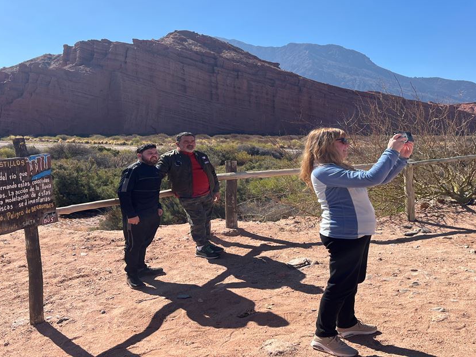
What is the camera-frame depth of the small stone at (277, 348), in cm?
286.3
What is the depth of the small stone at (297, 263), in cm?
478.1
